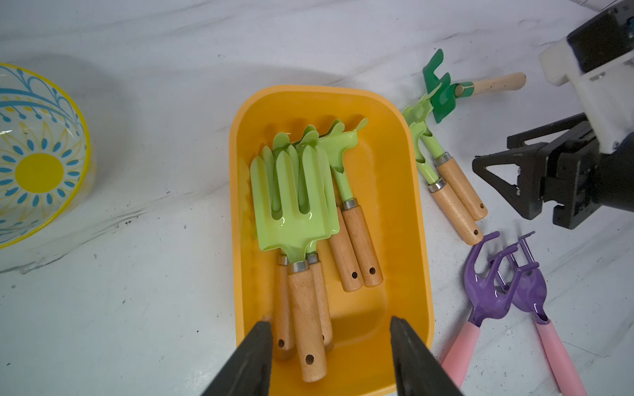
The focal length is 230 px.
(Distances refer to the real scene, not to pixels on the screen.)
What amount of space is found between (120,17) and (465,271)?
458 millimetres

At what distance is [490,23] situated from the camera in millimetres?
343

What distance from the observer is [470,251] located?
0.974 feet

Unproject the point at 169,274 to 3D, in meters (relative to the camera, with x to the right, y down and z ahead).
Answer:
(-0.135, 0.066, 0.220)

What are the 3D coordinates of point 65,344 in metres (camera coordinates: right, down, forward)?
(-0.204, 0.112, 0.199)

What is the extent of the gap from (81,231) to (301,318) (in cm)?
20.3

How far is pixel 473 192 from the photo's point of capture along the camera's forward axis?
27.9cm

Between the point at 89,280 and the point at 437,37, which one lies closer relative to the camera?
the point at 89,280

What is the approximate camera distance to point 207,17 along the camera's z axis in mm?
251

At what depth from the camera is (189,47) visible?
244 millimetres

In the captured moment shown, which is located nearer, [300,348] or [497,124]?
[300,348]

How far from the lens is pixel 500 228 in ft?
1.022

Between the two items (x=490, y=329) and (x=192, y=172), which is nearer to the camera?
(x=192, y=172)

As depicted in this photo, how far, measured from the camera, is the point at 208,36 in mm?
249

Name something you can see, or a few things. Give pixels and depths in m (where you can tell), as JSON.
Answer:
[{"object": "storage box", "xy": [238, 240], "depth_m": 0.176}, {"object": "patterned plate", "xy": [31, 157]}]

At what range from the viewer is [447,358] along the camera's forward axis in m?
0.264

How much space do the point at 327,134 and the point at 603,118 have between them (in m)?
0.208

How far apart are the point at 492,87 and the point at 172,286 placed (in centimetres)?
43.1
